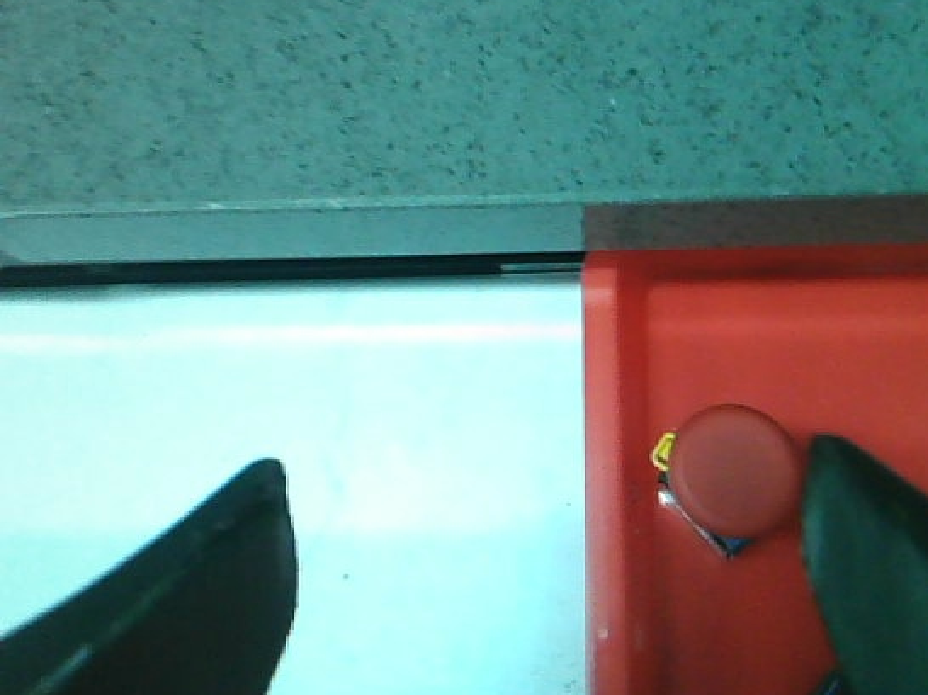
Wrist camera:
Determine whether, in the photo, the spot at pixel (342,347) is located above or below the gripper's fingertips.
above
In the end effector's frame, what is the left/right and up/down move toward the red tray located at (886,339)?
12.9 centimeters right, then 6.2 centimeters down
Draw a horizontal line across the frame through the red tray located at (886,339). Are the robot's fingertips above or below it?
below
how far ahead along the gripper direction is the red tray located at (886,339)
19.9 centimeters
